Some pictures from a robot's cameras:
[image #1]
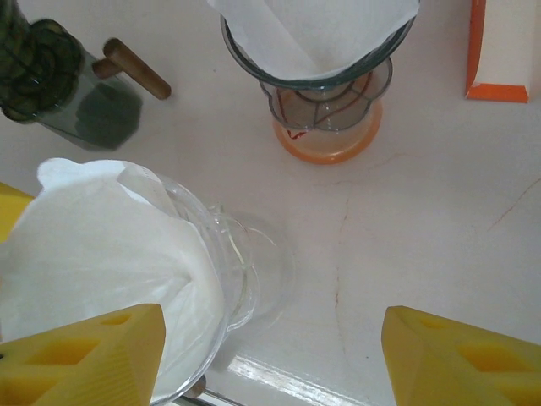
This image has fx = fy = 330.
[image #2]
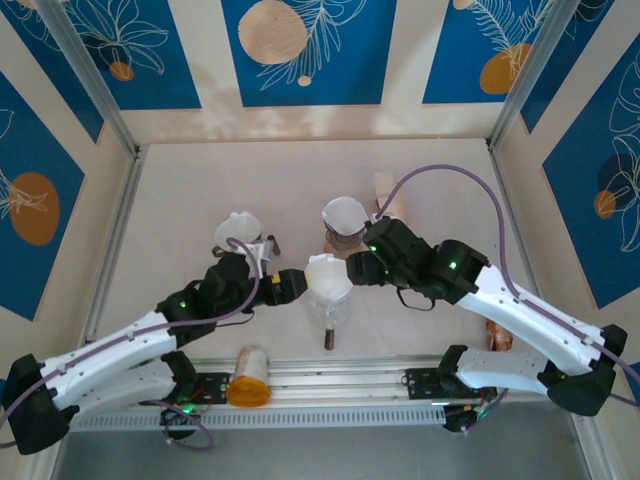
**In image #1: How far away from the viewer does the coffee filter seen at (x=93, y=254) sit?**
18 cm.

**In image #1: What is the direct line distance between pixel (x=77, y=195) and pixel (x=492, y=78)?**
34 cm.

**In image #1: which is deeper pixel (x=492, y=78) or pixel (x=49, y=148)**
Pixel (x=49, y=148).

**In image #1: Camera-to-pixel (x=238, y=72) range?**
36 cm.

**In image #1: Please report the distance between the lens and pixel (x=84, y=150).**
39 cm.

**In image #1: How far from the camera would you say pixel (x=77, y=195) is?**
15 cm.

